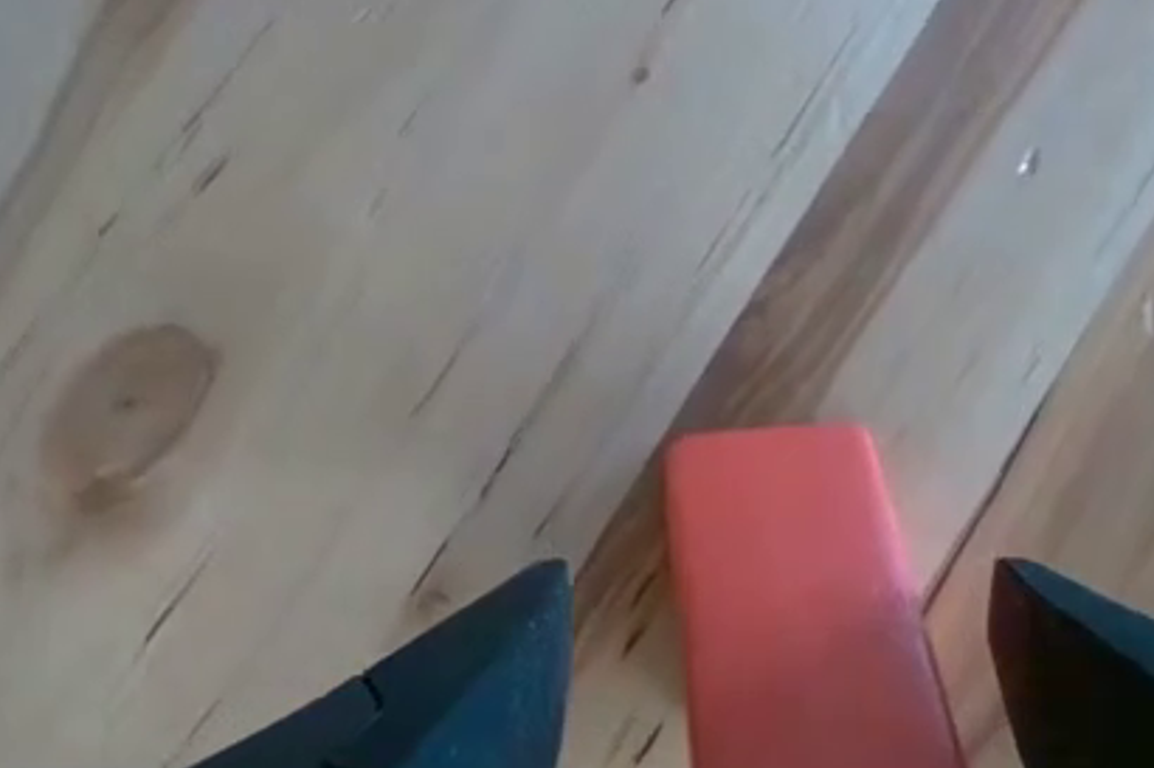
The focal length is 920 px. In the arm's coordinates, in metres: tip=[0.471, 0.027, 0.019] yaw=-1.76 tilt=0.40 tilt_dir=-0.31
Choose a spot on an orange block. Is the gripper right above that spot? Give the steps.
Orange block: pixel (820, 732)
Where the gripper would land: (793, 594)
Error right in the picture ≈ 0.002 m
Error up in the picture ≈ -0.014 m
Picture right, in the arm's axes = (cos(yaw), sin(yaw)) = (cos(-1.76), sin(-1.76)) = (-0.188, -0.982)
Picture up, in the arm's axes = (-sin(yaw), cos(yaw)) = (0.982, -0.188)
Move = error right · picture right + error up · picture up = 0.002 · (-0.188, -0.982) + (-0.014) · (0.982, -0.188) = (-0.014, 0.001) m
New position = tip + move = (0.471, 0.027) + (-0.014, 0.001) = (0.457, 0.028) m
Length of the move = √((-0.014)² + 0.001²) = 0.014 m
Lined up (within 0.02 m)? 0.014 < 0.02, so yes
